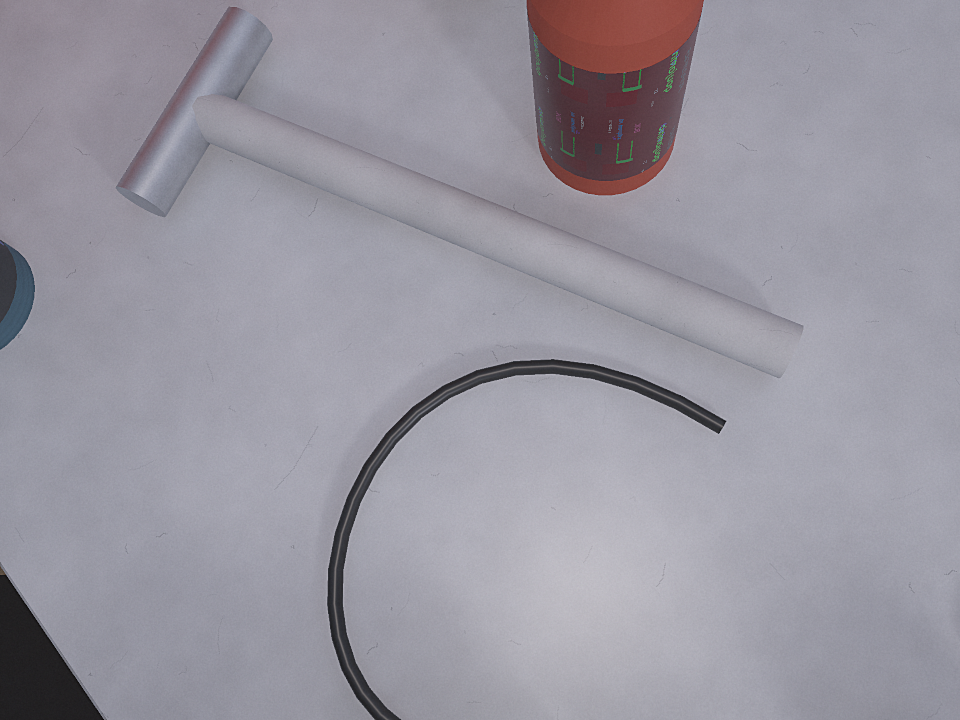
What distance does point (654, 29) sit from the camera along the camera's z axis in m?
0.307

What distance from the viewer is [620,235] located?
41.5cm

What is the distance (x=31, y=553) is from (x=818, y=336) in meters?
0.373

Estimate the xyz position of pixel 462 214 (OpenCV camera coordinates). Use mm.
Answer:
(-8, -67, 399)

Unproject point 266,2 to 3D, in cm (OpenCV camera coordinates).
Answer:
(-11.6, -19.4, 47.5)

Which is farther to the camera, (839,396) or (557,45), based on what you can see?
(839,396)

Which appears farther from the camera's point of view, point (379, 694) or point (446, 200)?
point (446, 200)

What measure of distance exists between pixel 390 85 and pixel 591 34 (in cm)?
16.8

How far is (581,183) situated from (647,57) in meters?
0.100

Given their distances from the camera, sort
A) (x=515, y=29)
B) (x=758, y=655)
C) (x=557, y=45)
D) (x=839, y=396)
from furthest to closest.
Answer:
1. (x=515, y=29)
2. (x=839, y=396)
3. (x=758, y=655)
4. (x=557, y=45)

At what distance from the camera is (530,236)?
0.392 meters

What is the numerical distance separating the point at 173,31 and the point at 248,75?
0.207 feet

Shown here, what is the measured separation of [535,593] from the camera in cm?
37.4

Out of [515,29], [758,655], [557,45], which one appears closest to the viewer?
[557,45]

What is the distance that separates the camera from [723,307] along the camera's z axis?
37.4 centimetres

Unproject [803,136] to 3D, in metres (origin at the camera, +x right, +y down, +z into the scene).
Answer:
(0.155, -0.107, 0.419)

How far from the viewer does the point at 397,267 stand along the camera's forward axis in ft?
1.387

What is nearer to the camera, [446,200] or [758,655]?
[758,655]

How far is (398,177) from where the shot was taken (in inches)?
16.05

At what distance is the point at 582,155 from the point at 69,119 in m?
0.279

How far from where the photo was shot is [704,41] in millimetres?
439

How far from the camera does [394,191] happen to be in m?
0.407

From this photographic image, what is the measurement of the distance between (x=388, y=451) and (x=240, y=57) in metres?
0.215
